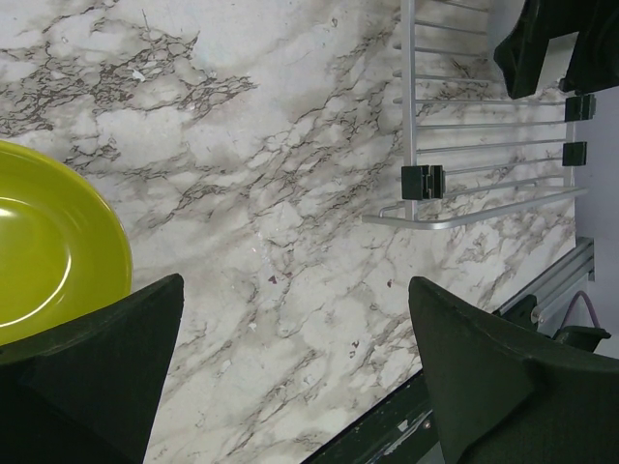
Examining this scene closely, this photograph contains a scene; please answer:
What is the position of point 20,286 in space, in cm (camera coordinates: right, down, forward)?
(-14.9, 2.5, 19.1)

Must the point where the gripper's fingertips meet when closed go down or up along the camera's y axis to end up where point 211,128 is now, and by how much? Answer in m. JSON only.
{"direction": "up", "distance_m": 0.105}

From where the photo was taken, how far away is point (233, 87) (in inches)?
12.03

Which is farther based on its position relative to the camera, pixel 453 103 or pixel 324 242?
pixel 453 103

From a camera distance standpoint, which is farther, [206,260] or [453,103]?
[453,103]

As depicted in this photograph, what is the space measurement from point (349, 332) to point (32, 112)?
1.101 feet

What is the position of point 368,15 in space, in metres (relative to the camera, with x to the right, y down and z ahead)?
(0.055, -0.216, 0.368)

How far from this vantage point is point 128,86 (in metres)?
0.264

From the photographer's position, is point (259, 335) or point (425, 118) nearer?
point (259, 335)

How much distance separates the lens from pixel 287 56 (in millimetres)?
327

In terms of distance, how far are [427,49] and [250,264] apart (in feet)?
0.988

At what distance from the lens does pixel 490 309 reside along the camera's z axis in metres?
0.567

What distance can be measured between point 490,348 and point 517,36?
13.51 inches

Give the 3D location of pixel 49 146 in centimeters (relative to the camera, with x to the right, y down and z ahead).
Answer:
(-17.2, -5.9, 24.5)

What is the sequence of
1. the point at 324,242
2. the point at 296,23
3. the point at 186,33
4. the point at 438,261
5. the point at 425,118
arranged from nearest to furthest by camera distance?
the point at 186,33
the point at 296,23
the point at 324,242
the point at 425,118
the point at 438,261

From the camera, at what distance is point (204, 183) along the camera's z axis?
0.999ft

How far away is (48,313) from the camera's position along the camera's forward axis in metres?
0.197

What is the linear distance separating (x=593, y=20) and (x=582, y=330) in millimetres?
379

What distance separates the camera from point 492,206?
531 mm

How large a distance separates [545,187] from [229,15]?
53.7 cm

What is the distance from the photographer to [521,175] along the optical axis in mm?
559

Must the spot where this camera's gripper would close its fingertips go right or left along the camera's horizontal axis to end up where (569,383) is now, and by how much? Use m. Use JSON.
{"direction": "right", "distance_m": 0.046}

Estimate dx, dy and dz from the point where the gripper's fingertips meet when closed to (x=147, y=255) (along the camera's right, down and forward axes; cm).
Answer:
(-11.9, -0.4, 13.9)

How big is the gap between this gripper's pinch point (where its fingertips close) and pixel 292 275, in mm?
216

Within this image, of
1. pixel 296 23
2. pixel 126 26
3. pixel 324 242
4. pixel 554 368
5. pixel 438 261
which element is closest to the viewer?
pixel 554 368

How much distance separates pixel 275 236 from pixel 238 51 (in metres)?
0.157

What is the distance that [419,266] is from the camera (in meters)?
0.463
